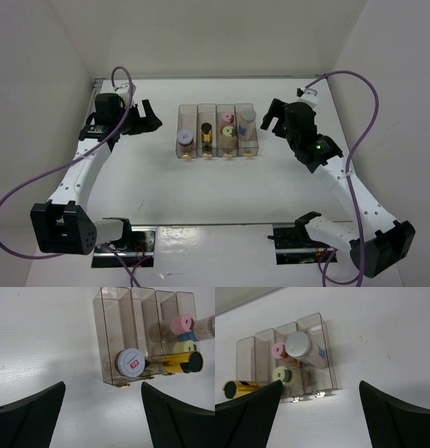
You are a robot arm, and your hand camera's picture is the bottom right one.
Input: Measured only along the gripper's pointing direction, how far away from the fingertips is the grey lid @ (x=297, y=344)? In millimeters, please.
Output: 125 mm
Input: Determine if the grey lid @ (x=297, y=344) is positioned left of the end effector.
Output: Yes
